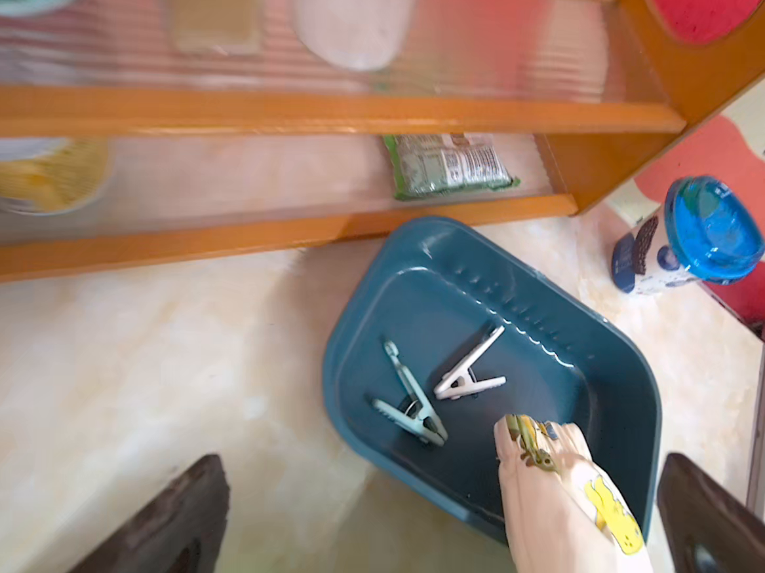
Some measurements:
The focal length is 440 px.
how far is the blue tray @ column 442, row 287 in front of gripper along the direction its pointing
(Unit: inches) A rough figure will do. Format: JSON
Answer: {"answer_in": 10}
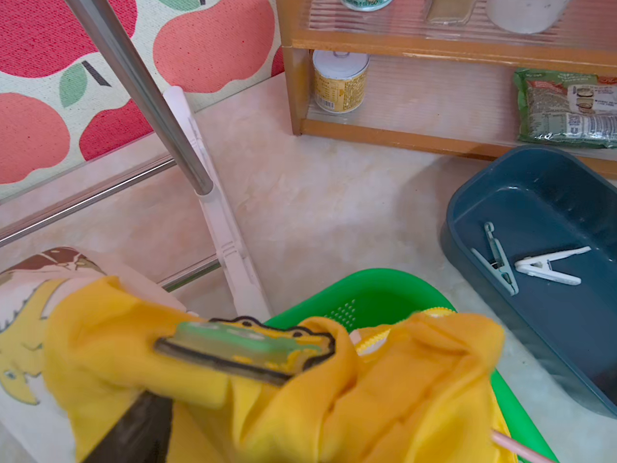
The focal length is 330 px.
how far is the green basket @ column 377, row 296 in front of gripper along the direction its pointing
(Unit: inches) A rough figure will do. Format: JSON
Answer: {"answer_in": 7}
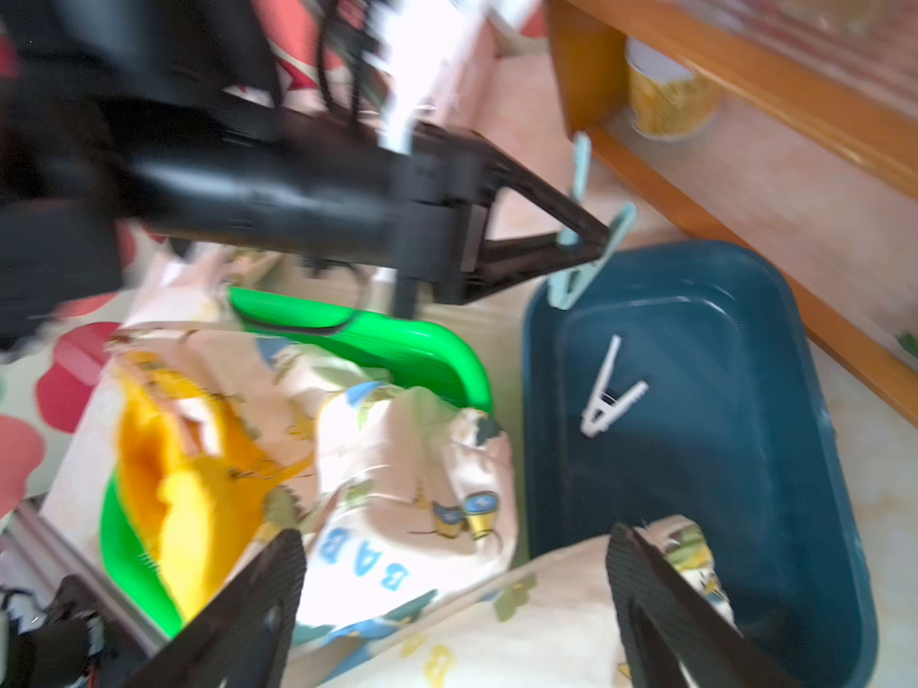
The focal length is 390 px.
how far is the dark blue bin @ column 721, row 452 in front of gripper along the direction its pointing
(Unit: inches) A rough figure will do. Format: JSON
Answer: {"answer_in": 6}
